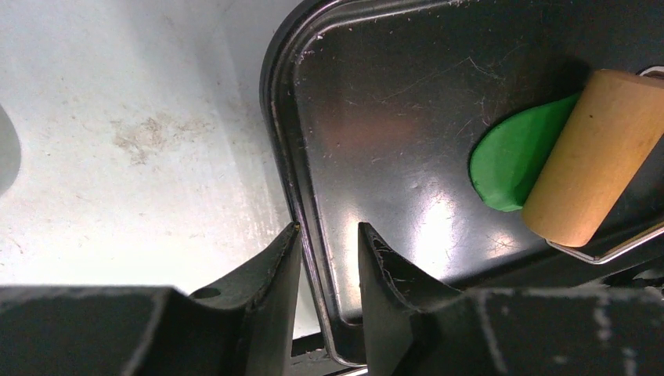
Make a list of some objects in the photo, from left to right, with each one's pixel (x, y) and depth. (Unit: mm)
black metal tray: [375, 112], 164 mm
green plastic disc: [505, 166], 206 mm

